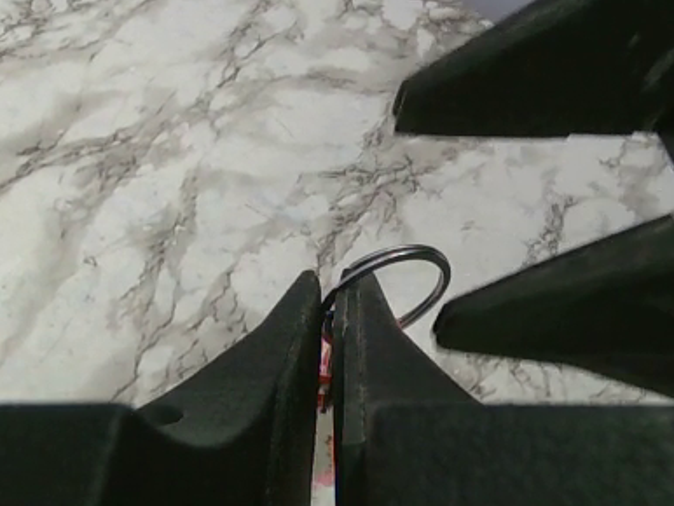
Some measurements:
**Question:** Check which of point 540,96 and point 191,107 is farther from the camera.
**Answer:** point 191,107

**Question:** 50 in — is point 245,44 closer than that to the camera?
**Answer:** yes

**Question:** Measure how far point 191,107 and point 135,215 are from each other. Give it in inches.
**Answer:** 4.2 in

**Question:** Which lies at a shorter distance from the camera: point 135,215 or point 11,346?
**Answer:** point 11,346

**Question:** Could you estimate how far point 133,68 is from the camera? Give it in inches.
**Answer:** 19.9 in

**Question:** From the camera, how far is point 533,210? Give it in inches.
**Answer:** 21.0 in

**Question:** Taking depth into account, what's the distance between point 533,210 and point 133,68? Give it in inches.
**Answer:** 12.8 in

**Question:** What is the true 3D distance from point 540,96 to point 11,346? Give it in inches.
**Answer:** 12.5 in

